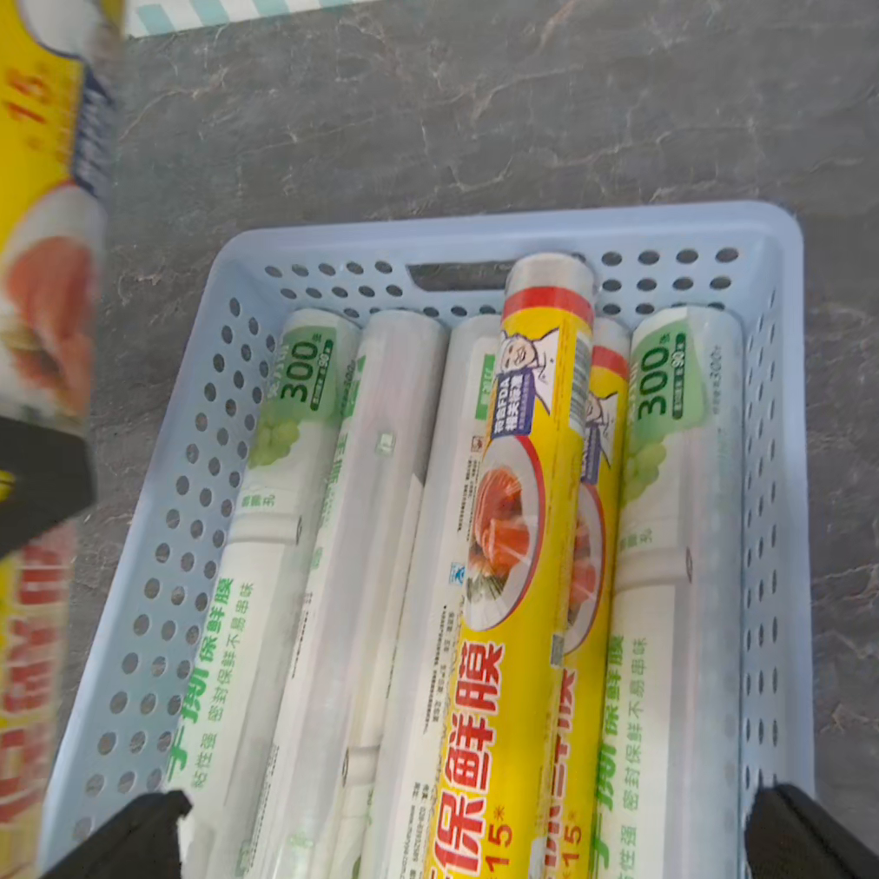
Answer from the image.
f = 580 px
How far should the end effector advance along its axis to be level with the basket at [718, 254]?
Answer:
Around 19.3 centimeters forward.
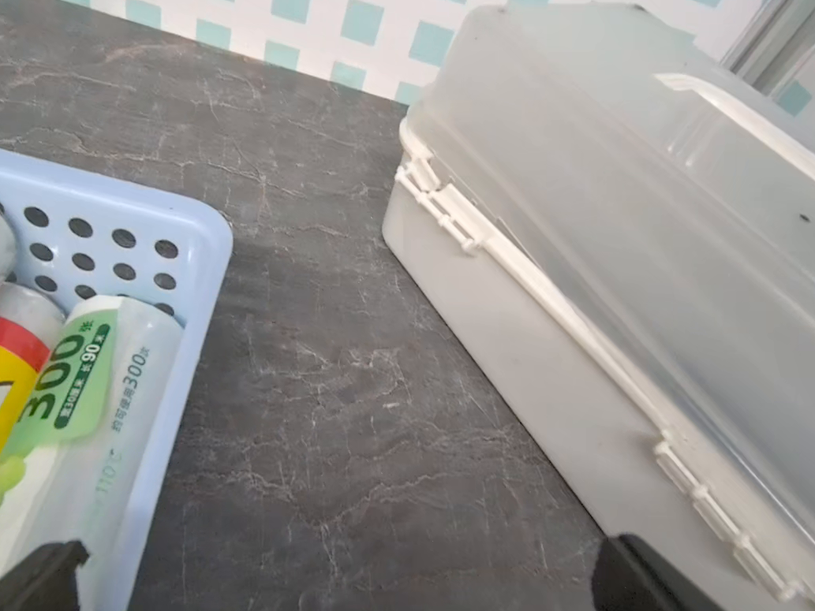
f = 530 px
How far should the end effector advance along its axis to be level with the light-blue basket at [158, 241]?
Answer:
Around 11.3 centimeters forward.
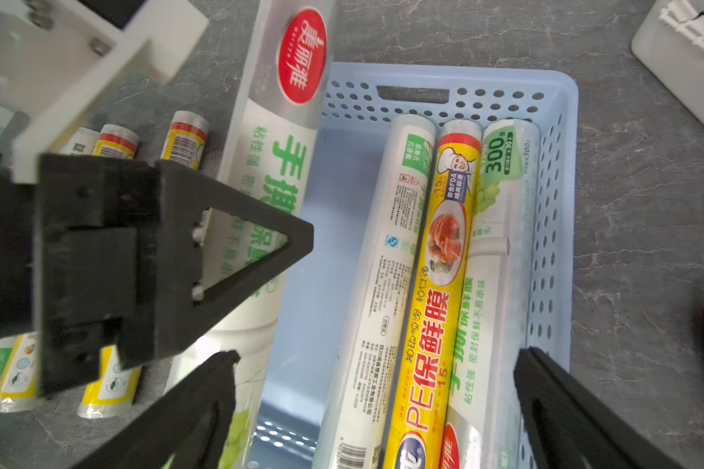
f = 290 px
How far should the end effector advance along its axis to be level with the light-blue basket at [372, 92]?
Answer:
Around 23.7 centimeters forward.
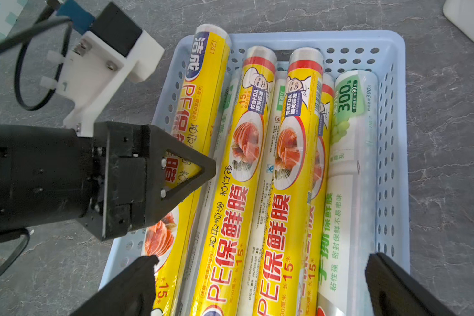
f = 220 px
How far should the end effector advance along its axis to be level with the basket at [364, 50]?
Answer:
Around 19.3 centimeters forward.
